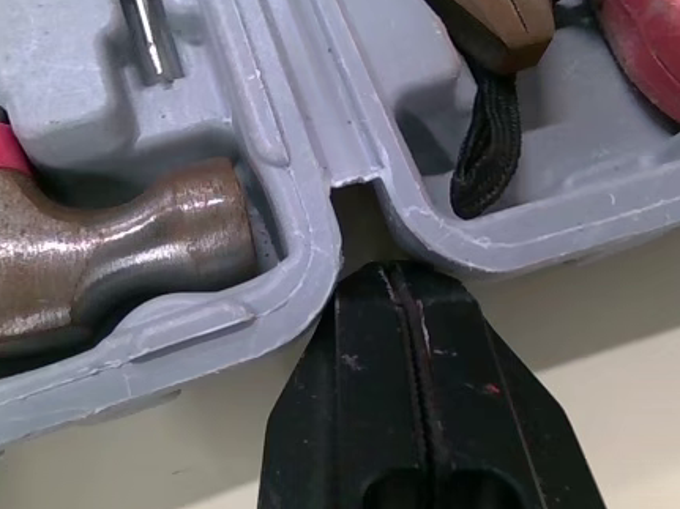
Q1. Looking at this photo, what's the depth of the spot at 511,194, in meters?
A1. about 0.099 m

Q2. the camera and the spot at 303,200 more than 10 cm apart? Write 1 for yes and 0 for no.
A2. 0

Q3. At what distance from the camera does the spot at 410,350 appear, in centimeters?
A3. about 7.4 cm

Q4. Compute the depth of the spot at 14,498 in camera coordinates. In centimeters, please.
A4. about 8.5 cm

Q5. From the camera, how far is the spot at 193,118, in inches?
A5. about 3.7 in

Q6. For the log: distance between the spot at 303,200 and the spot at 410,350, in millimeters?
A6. about 26 mm

